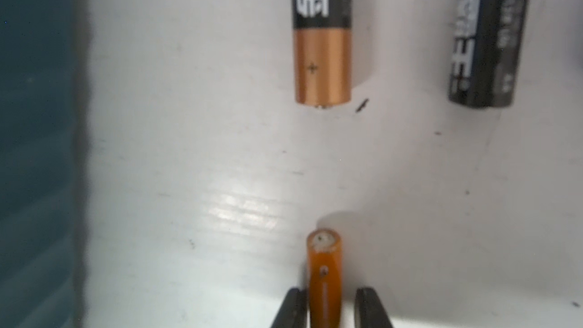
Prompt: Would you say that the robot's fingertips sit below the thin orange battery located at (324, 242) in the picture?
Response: yes

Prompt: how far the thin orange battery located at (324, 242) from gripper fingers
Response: 21 mm

